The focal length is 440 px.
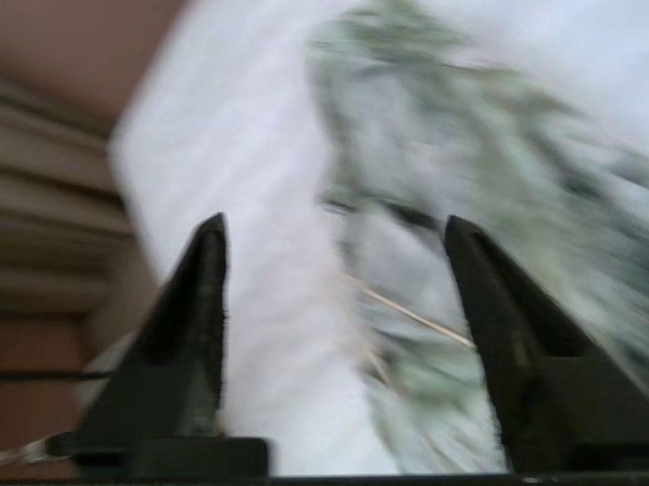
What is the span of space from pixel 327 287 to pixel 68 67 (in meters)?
1.307

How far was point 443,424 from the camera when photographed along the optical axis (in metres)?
0.310

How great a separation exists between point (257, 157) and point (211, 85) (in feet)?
0.508

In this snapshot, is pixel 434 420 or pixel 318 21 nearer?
pixel 434 420

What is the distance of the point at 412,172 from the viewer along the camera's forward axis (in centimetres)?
36.5

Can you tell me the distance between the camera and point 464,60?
0.331m

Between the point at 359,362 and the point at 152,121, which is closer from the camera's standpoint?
the point at 359,362

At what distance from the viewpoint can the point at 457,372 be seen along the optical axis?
12.28 inches

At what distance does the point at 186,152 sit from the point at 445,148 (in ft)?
1.310

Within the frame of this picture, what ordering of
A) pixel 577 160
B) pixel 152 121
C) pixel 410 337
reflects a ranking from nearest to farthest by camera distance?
pixel 577 160, pixel 410 337, pixel 152 121

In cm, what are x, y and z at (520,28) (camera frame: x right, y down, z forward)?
(16.4, -18.1, 37.2)

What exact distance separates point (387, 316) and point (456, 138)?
151mm

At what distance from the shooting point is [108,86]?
1.403 metres

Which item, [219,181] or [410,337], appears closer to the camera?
[410,337]

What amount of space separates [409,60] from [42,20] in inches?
50.63

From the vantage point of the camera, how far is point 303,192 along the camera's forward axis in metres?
0.478

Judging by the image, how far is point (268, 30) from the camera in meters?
0.551

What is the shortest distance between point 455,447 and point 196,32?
62.9 cm

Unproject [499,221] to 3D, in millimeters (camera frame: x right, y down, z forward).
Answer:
(116, -14, 295)

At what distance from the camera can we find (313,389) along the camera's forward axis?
0.427m

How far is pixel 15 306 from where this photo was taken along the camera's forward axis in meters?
1.511

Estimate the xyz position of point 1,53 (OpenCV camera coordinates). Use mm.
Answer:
(-913, -535, 1180)

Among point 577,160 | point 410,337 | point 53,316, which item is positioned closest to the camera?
point 577,160
